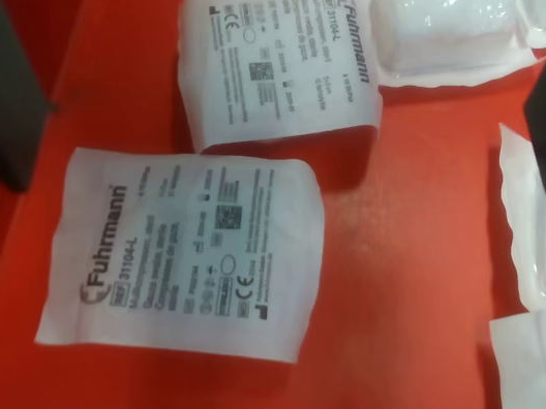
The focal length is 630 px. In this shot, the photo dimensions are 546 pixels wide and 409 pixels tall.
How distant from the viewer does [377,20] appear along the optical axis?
0.25 m

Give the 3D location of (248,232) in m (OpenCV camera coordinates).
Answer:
(-0.008, 0.009, 0.202)

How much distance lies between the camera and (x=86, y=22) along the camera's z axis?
27.4cm

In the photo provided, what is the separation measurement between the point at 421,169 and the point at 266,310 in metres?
0.09

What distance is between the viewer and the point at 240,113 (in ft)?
0.72

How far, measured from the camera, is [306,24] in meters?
0.24

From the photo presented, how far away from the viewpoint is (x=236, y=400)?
20.5cm

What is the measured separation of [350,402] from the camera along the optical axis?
205mm

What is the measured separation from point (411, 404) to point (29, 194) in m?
0.15

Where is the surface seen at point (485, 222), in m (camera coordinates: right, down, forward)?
(0.077, 0.007, 0.232)

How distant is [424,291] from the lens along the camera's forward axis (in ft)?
0.72

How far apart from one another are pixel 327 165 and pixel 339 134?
0.01m

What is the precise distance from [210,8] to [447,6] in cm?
9.0

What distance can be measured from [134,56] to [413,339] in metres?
0.16

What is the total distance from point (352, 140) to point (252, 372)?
3.80 inches

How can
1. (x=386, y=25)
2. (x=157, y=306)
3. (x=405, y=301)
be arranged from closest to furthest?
(x=157, y=306)
(x=405, y=301)
(x=386, y=25)

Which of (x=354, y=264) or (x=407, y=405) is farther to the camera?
(x=354, y=264)

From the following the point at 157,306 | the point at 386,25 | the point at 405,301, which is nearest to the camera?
the point at 157,306

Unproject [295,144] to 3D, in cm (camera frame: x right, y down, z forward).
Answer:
(0.9, -2.3, 24.4)

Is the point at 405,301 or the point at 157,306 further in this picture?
the point at 405,301

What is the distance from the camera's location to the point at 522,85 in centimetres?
25.8

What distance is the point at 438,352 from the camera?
0.21m

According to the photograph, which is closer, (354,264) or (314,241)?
(314,241)
